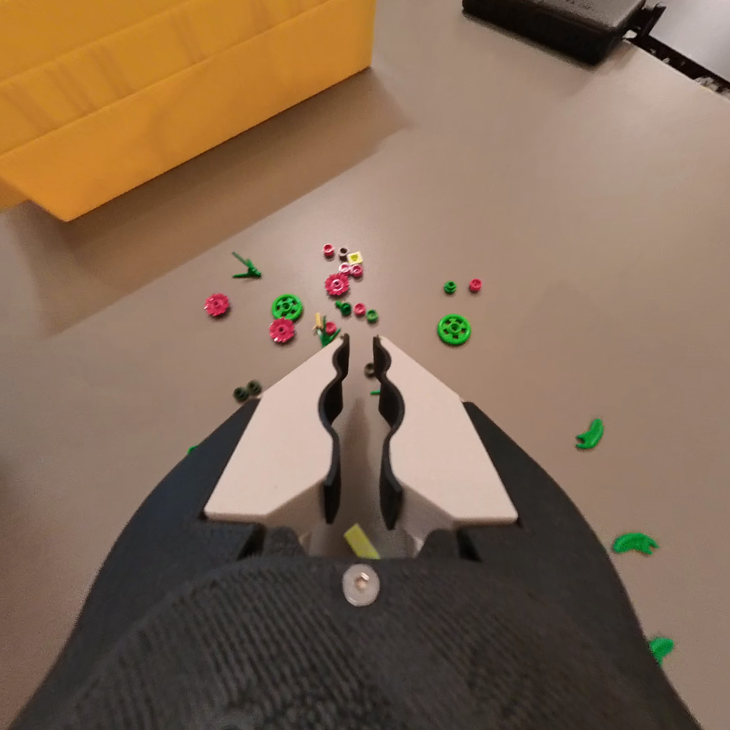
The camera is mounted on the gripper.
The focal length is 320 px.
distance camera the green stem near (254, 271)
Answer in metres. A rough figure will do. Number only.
0.20
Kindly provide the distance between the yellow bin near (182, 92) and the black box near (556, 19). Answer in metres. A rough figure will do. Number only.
0.28
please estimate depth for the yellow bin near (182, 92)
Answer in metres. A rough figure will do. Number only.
0.20
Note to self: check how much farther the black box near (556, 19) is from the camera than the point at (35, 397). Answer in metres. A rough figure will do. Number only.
0.06
